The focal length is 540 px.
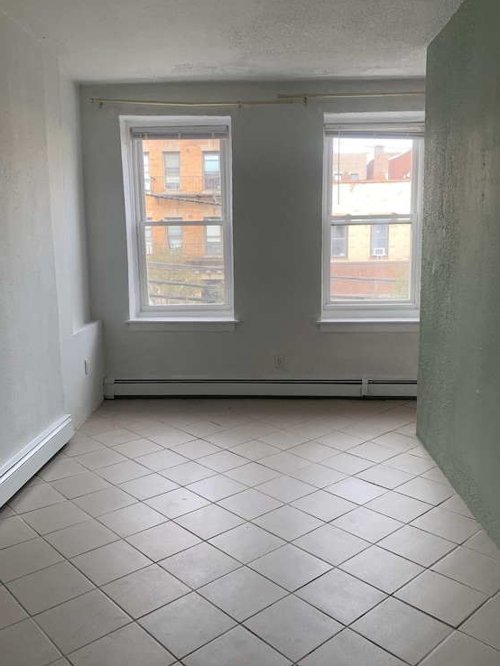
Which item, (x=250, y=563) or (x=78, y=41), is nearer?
(x=250, y=563)

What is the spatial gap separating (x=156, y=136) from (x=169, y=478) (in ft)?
9.08

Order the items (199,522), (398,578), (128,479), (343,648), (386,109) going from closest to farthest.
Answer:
1. (343,648)
2. (398,578)
3. (199,522)
4. (128,479)
5. (386,109)

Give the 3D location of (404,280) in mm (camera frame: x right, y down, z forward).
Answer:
(1293, -442, 4486)

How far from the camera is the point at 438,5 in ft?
8.73

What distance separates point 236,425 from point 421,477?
1.37 meters

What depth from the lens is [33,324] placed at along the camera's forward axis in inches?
120

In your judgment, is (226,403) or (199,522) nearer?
(199,522)

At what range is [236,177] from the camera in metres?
4.19

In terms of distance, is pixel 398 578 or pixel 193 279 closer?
pixel 398 578

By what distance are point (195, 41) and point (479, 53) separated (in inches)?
63.6

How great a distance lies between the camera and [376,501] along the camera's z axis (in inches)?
107

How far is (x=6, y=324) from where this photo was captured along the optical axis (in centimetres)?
275

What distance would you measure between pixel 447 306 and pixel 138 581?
6.62ft

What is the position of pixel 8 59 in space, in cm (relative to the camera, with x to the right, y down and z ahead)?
(-125, -141, 275)

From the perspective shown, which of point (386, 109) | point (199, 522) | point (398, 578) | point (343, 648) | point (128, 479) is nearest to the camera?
point (343, 648)

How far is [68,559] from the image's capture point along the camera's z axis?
2.25m

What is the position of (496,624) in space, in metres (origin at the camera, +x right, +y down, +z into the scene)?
(0.84, 0.99, 1.85)

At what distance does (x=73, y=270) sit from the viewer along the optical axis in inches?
156

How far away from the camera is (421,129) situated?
426cm

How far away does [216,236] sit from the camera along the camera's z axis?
176 inches

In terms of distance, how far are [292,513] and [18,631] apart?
1.26 meters

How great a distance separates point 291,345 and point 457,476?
1878mm
